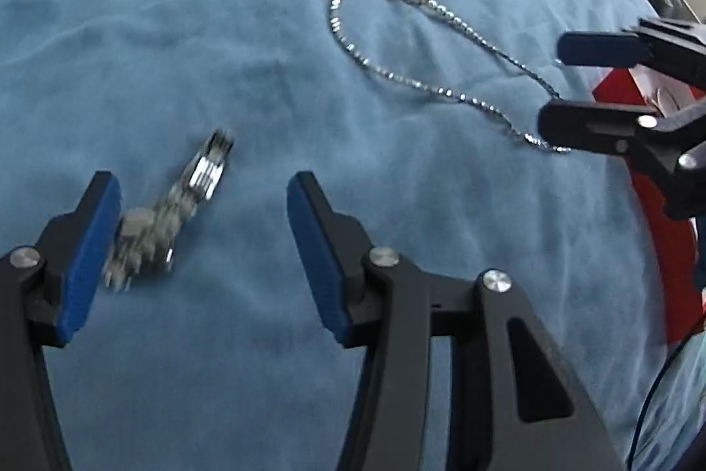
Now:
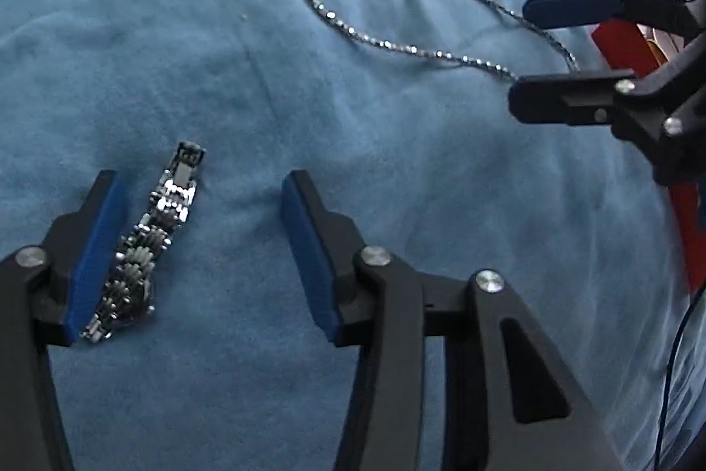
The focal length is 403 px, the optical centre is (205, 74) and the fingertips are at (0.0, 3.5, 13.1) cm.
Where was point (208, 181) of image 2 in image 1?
[234, 166]
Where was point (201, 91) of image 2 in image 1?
[236, 92]
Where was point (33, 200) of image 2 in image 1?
[81, 161]
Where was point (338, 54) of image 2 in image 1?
[353, 78]
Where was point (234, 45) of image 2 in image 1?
[268, 59]
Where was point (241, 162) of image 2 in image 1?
[263, 154]
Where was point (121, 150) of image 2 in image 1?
[164, 130]
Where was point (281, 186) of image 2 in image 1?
[289, 183]
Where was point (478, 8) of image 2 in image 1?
[483, 56]
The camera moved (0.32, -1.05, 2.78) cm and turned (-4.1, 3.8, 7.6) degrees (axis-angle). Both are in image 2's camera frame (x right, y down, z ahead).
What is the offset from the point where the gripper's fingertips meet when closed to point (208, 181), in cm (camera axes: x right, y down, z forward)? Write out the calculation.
Match in image 1: (234, 166)
Lens distortion: small
Corrected for the turn = (234, 166) rotated by (4.1, -3.8, -7.6) degrees = (217, 133)
Parallax in y = 133 − 181 = -48 px
Pixels from centre = 133 − 74 = 59 px
Depth = (focal length × move down − pixels from centre × move ahead) ÷ parallax = (403 × (-1.05) − 59 × 2.78) ÷ (-48) = (-423.15 − 164.02) ÷ (-48) = -587.17 ÷ (-48) = 12.2 cm
Right of the camera = (x − centre x) × depth ÷ focal length = (208 − 205) × 12.2 ÷ 403 = 0.1 cm
Down from the camera = (y − centre y) × depth ÷ focal length = (181 − 74) × 12.2 ÷ 403 = 3.2 cm
Offset = (right, down, depth) − fingertips = (0.1, 3.2, 12.2) − (0.0, 3.5, 13.1) = (0.1, -0.3, -0.9) cm
Between the fingers? yes
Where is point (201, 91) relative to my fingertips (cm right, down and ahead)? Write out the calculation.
Match in image 1: (236, 92)
Lens distortion: small
Corrected for the turn = (236, 92) rotated by (4.1, -3.8, -7.6) degrees = (209, 61)
Parallax in y = 61 − 91 = -30 px
Pixels from centre = 61 − 74 = -13 px
Depth = (focal length × move down − pixels from centre × move ahead) ÷ parallax = (403 × (-1.05) − (-13) × 2.78) ÷ (-30) = (-423.15 − (-36.14)) ÷ (-30) = -387.01 ÷ (-30) = 12.9 cm
Right of the camera = (x − centre x) × depth ÷ focal length = (201 − 205) × 12.9 ÷ 403 = -0.1 cm
Down from the camera = (y − centre y) × depth ÷ focal length = (91 − 74) × 12.9 ÷ 403 = 0.5 cm
Offset = (right, down, depth) − fingertips = (-0.1, 0.5, 12.9) − (0.0, 3.5, 13.1) = (-0.1, -3.0, -0.2) cm
Between the fingers? no
